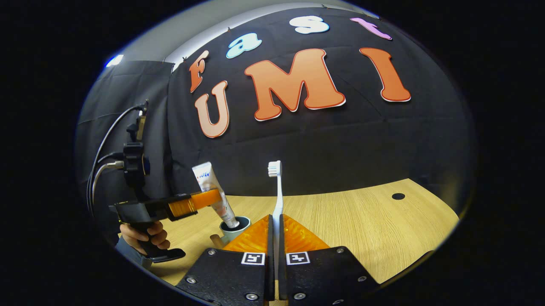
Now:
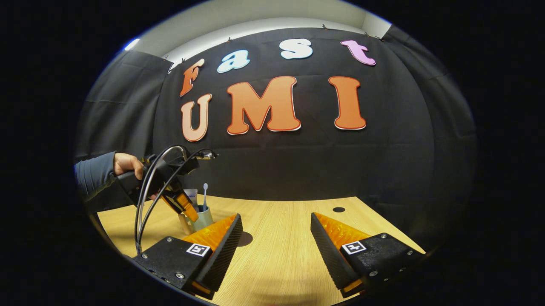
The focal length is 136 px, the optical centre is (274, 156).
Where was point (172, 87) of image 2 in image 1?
[180, 86]
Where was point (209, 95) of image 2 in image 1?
[224, 82]
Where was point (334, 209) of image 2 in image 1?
[393, 196]
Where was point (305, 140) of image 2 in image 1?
[353, 117]
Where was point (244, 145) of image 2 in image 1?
[278, 132]
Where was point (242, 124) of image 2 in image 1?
[272, 106]
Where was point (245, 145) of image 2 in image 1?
[280, 131]
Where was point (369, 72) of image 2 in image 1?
[392, 46]
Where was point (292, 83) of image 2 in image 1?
[321, 55]
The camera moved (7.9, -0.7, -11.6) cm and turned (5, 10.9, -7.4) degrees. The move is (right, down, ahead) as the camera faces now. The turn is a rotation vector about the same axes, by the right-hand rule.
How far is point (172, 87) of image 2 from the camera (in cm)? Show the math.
In image 1: (180, 86)
Lens distortion: too large to triangulate
Depth by eye: about 75.4 cm
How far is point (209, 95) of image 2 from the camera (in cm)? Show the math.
In image 1: (224, 82)
Lens distortion: too large to triangulate
Depth by eye: about 67.0 cm
